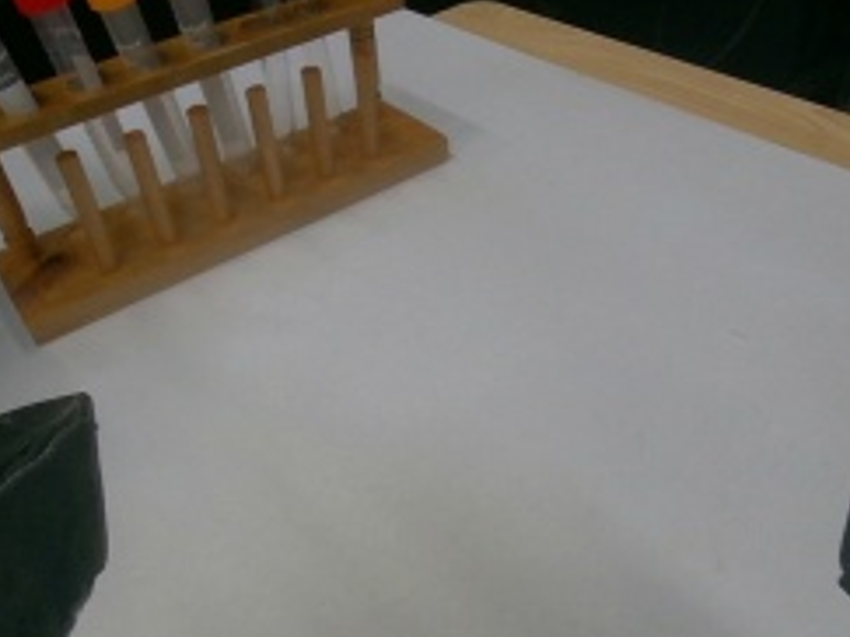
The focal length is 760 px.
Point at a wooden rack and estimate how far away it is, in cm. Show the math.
Location: (78, 267)
Endpoints: (161, 71), (224, 260)
Size in the image = sqrt((224 - 161)^2 + (260 - 71)^2) = 199 px
True size: about 9.0 cm
Distance from the camera = focal length * true size / size in the image = 760 * 9.0 / 199 = 34.4 cm
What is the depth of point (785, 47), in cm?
141.4
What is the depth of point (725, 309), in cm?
32.5
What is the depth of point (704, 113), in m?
0.485
